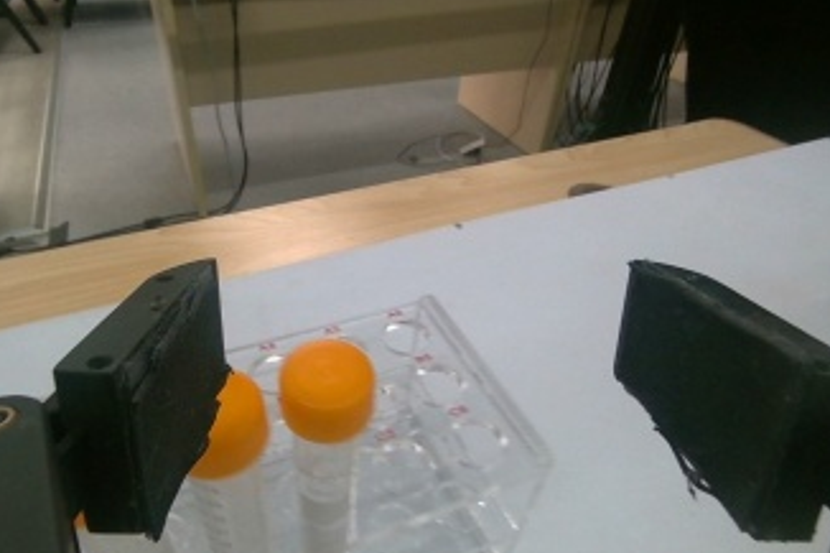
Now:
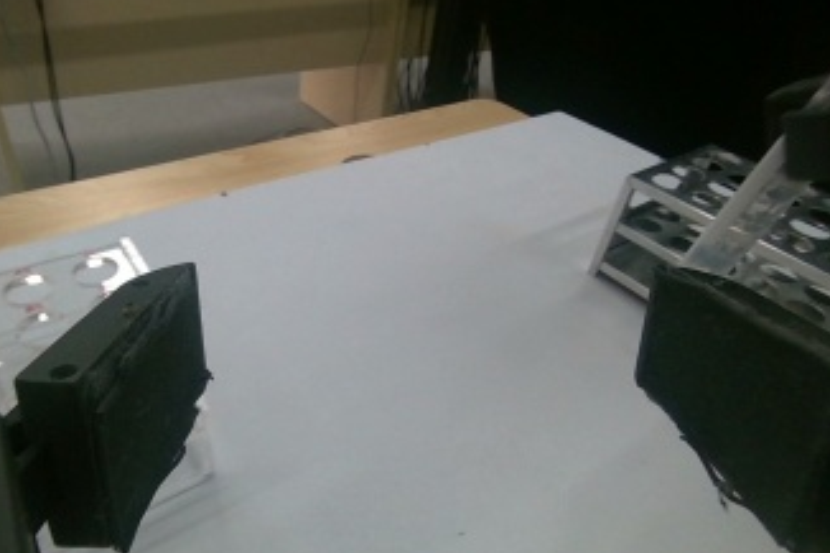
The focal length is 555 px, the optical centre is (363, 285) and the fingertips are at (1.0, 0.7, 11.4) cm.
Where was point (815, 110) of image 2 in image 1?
out of view
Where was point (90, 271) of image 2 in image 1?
[397, 334]
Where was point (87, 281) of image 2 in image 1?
[398, 348]
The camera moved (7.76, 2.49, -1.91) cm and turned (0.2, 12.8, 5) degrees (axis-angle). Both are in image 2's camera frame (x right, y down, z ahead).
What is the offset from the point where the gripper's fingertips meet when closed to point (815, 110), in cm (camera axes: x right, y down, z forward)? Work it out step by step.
In image 1: out of view, so can't triangulate
Estimated depth: about 16.4 cm
Right of the camera = (x - centre x) * depth / focal length = (815 - 363) * 16.4 / 555 = 13.4 cm
Down from the camera = (y - centre y) * depth / focal length = (110 - 285) * 16.4 / 555 = -5.2 cm
Offset = (right, down, depth) - fingertips = (13.4, -5.2, 16.4) - (1.0, 0.7, 11.4) = (12.4, -5.9, 5.0) cm
Between the fingers? no
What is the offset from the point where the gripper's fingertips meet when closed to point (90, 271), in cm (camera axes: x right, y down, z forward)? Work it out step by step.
In image 1: (397, 334)
Lens distortion: small
Without the rotation = (397, 334) rotated by (-0.2, -12.8, -5) degrees = (277, 339)
Parallax in x = 277 - 90 = 187 px
Pixels from centre = 277 - 363 = -86 px
Depth = (focal length * move right - pixels from centre * move ahead) / parallax = (555 * 7.76 - (-86) * (-1.91)) / 187 = (4306.8 - 164.26) / 187 = 4142.54 / 187 = 22.2 cm
Right of the camera = (x - centre x) * depth / focal length = (90 - 363) * 22.2 / 555 = -10.9 cm
Down from the camera = (y - centre y) * depth / focal length = (271 - 285) * 22.2 / 555 = -0.6 cm
Offset = (right, down, depth) - fingertips = (-10.9, -0.6, 22.2) - (1.0, 0.7, 11.4) = (-11.9, -1.3, 10.8) cm
Between the fingers? no
